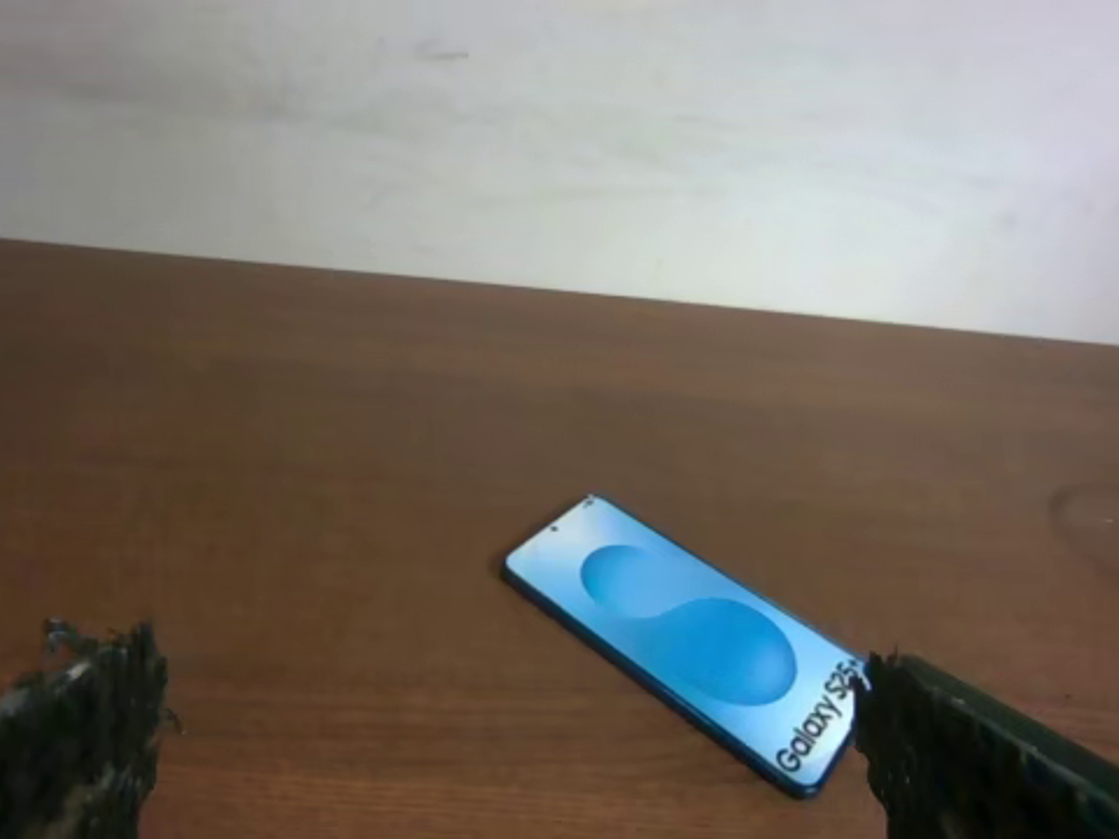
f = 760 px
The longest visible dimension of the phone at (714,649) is 6.2 inches.
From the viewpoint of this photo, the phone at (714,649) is 12.6 inches away.
